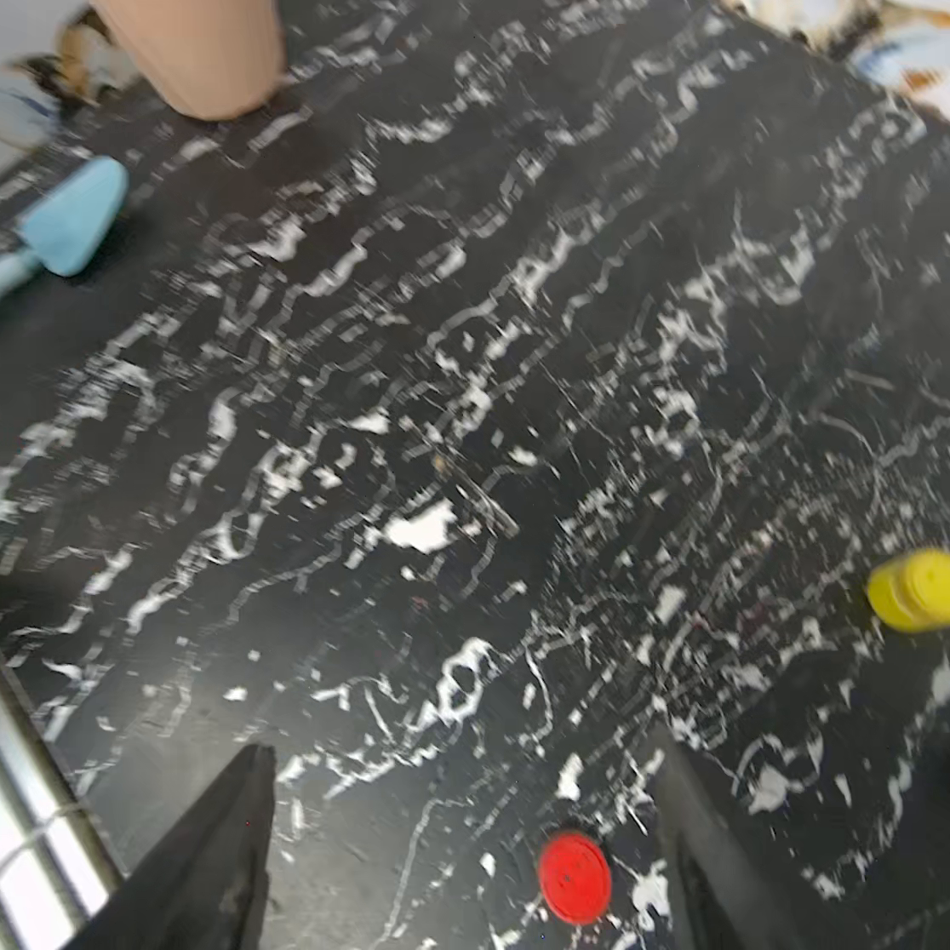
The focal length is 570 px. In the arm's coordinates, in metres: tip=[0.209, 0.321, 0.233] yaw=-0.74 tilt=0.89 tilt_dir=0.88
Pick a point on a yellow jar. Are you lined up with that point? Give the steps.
Yellow jar: pixel (924, 586)
Where the gripper would land if it went straight down: (496, 741)
Error right in the picture ≈ 0.210 m
Error up in the picture ≈ 0.066 m
Picture right, in the arm's axes = (cos(yaw), sin(yaw)) = (cos(-0.74), sin(-0.74)) = (0.738, -0.674)
Picture up, in the arm's axes = (-sin(yaw), cos(yaw)) = (0.674, 0.738)
Move = error right * picture right + error up * picture up = 0.210 * (0.738, -0.674) + 0.066 * (0.674, 0.738) = (0.199, -0.093) m
Goal = tip + move = (0.209, 0.321) + (0.199, -0.093) = (0.408, 0.228) m
Distance to move = sqrt(0.199^2 + (-0.093)^2) = 0.220 m
Lined up (within 0.02 m)? 0.220 >= 0.02, so no
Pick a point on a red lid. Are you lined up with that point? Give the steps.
Red lid: pixel (572, 870)
Where the gripper would land if it went straight down: (496, 741)
Error right in the picture ≈ 0.035 m
Error up in the picture ≈ -0.050 m
Picture right, in the arm's axes = (cos(yaw), sin(yaw)) = (cos(-0.74), sin(-0.74)) = (0.738, -0.674)
Picture up, in the arm's axes = (-sin(yaw), cos(yaw)) = (0.674, 0.738)
Move = error right * picture right + error up * picture up = 0.035 * (0.738, -0.674) + (-0.050) * (0.674, 0.738) = (-0.008, -0.060) m
Goal = tip + move = (0.209, 0.321) + (-0.008, -0.060) = (0.201, 0.261) m
Distance to move = sqrt((-0.008)^2 + (-0.060)^2) = 0.061 m
Lined up (within 0.02 m)? 0.061 >= 0.02, so no
